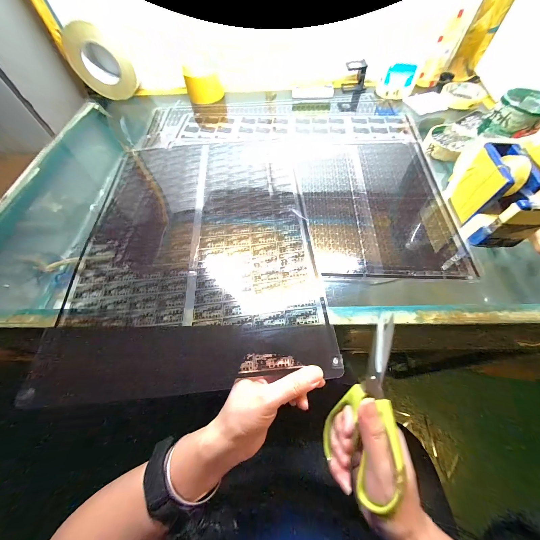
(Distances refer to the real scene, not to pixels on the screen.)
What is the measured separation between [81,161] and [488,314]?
904 mm

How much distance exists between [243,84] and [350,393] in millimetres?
769

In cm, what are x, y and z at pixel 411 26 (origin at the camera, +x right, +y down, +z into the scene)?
(31.8, -54.9, 51.2)

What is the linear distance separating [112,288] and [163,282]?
0.068m

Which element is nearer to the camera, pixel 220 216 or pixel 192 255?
pixel 192 255

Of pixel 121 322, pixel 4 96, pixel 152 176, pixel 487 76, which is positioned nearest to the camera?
pixel 121 322

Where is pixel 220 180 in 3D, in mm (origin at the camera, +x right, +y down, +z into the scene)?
(-88, -159, 402)

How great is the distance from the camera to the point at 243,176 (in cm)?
40.9

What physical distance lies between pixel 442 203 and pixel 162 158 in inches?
19.81

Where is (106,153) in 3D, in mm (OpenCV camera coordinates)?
(-492, -352, 686)

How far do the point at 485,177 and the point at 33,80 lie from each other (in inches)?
44.94

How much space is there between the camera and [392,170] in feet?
1.333

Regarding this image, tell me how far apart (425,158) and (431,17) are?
0.357 m

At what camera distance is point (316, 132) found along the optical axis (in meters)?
0.473

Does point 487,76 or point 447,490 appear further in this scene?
point 447,490

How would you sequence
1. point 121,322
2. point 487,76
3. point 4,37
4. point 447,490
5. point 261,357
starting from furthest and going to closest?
point 447,490 > point 4,37 > point 487,76 > point 121,322 > point 261,357

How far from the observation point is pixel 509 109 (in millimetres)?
302

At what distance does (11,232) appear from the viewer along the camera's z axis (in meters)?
0.428

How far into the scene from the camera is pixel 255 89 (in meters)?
0.640

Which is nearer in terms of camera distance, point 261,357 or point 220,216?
point 261,357

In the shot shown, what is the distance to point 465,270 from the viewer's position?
0.296 meters

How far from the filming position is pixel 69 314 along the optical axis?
0.292m

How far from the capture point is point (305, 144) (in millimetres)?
453
